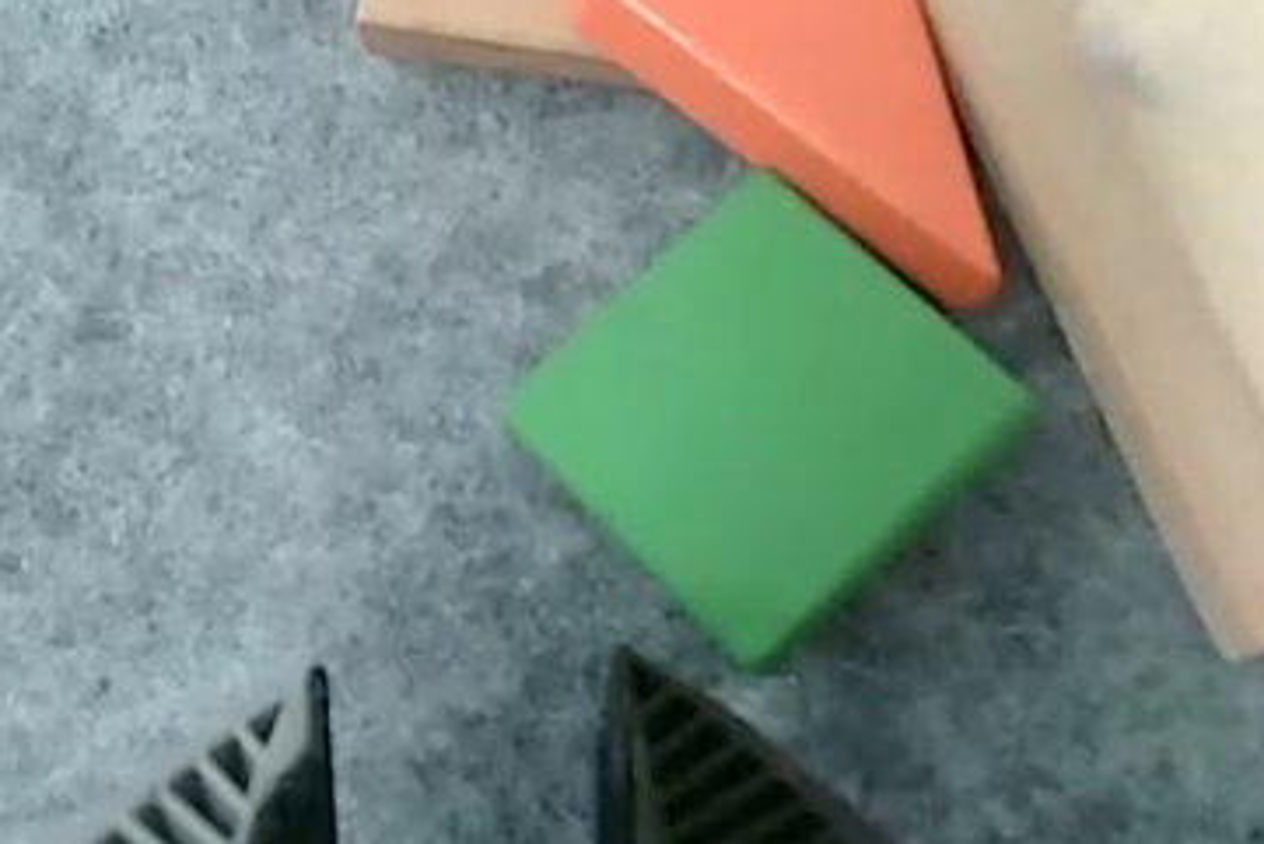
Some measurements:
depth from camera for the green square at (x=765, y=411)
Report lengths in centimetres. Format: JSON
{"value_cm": 13.5}
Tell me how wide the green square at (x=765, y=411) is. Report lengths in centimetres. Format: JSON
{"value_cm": 3.3}
